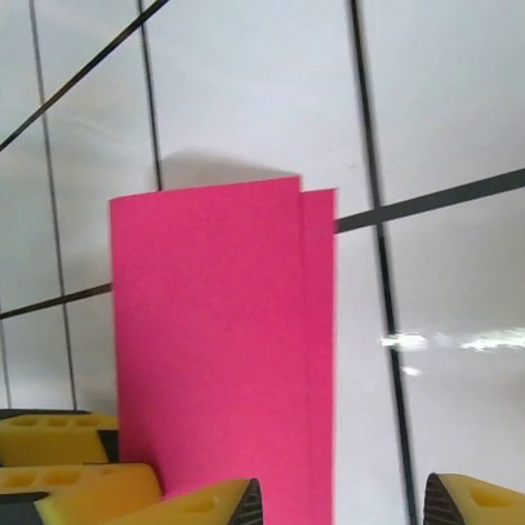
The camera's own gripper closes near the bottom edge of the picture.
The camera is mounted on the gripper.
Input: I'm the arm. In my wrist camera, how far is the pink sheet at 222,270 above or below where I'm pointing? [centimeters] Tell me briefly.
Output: 1.2 cm up in the tool frame.
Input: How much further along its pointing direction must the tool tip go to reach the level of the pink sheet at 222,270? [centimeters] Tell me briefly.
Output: Looks like 8.6 cm.
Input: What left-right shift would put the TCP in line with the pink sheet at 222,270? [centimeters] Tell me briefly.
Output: Probably 3.8 cm to the left.
